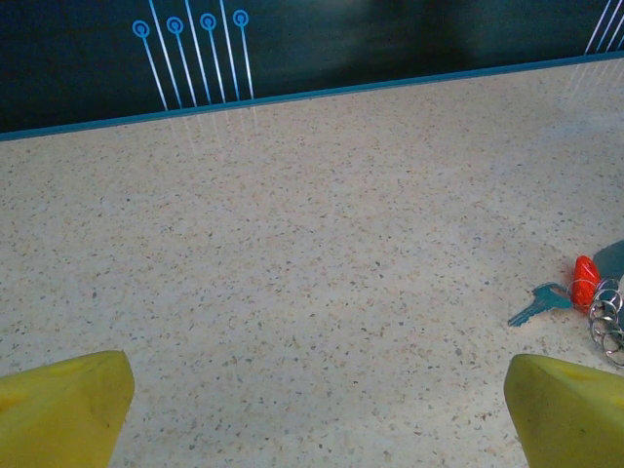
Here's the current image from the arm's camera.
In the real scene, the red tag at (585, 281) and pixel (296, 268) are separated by 202 mm, point to point.
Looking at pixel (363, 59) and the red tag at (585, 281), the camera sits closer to the red tag at (585, 281).
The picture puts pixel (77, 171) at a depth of 383 mm.
